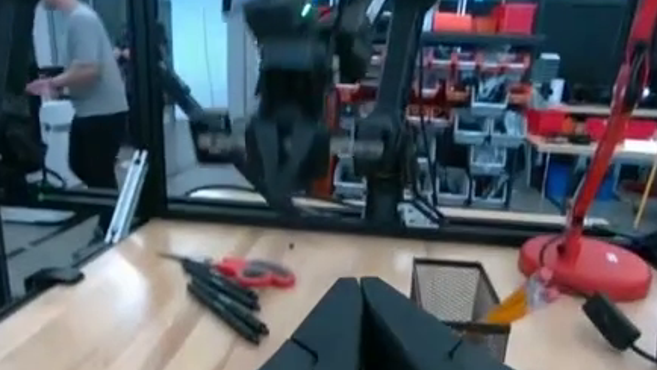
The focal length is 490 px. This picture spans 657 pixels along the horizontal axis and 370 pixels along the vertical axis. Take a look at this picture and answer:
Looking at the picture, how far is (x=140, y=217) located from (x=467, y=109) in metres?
1.755

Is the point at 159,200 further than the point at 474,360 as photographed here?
Yes

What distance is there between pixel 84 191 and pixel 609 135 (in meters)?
0.744

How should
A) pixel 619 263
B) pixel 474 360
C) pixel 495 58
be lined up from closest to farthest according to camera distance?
pixel 474 360 < pixel 619 263 < pixel 495 58

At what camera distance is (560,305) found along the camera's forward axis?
548mm

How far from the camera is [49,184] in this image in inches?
31.48

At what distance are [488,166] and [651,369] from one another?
73.08 inches

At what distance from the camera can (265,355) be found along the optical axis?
1.396ft

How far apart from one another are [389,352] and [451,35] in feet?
7.471

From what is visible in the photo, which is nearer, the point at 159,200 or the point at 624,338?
the point at 624,338

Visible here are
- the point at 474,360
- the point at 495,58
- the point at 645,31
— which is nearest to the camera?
the point at 474,360

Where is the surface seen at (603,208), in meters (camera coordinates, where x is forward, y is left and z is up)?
(3.295, -1.823, -0.160)

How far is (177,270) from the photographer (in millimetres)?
587

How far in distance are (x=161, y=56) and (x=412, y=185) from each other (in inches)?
16.27

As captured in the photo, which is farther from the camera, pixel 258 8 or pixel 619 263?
pixel 619 263

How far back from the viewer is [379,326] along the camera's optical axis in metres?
0.079

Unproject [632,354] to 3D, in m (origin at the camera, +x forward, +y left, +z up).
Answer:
(0.459, -0.285, -0.159)

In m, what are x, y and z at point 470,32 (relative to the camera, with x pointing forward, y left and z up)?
(2.181, -0.613, 0.659)

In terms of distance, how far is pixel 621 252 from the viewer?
25.04 inches

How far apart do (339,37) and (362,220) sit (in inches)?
11.86

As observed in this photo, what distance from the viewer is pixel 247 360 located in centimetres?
41.6

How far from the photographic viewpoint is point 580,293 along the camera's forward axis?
1.869ft

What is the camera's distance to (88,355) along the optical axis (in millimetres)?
406
